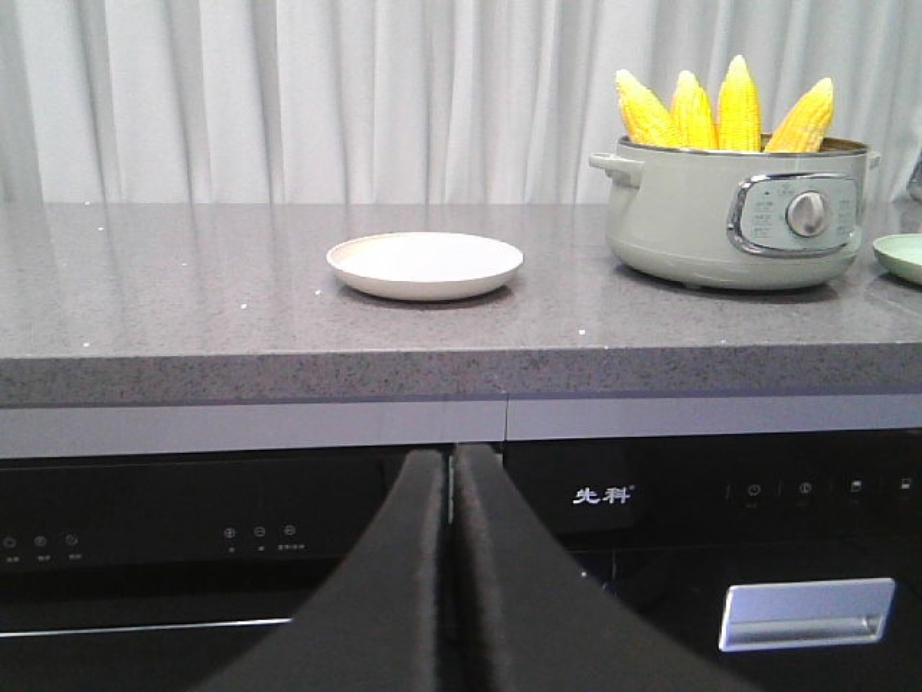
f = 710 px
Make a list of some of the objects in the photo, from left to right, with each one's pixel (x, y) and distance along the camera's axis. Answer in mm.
1. white plate: [402, 265], 754 mm
2. yellow corn cob: [646, 120], 734 mm
3. yellow corn cob: [690, 104], 803 mm
4. gray electric pot: [690, 216], 661 mm
5. yellow corn cob: [739, 113], 790 mm
6. yellow corn cob: [803, 129], 743 mm

